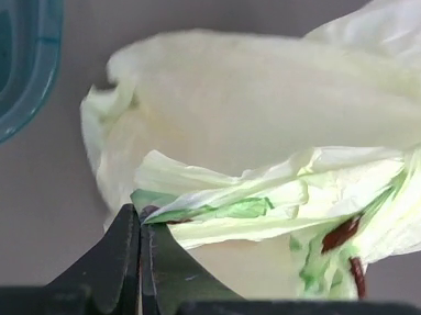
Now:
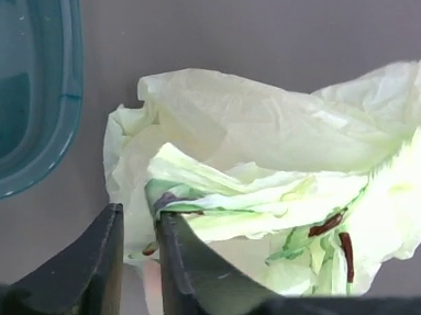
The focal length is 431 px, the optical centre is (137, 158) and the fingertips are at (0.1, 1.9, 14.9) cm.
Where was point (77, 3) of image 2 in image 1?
out of view
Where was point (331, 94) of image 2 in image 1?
[339, 33]
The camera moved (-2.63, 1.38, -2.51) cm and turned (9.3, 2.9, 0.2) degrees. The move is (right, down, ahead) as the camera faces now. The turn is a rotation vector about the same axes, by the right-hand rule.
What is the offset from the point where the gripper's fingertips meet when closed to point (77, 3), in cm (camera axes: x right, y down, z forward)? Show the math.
In image 1: out of view, so can't triangulate
Depth by eye ≈ 34.2 cm
Right of the camera = (x - centre x) * depth / focal length = (77 - 137) * 34.2 / 431 = -4.8 cm
Down from the camera = (y - centre y) * depth / focal length = (3 - 158) * 34.2 / 431 = -12.3 cm
From the fingertips = (right, down, depth) - fingertips = (-4.8, -12.3, 34.2) - (0.1, 1.9, 14.9) = (-4.9, -14.2, 19.3) cm
Between the fingers? no
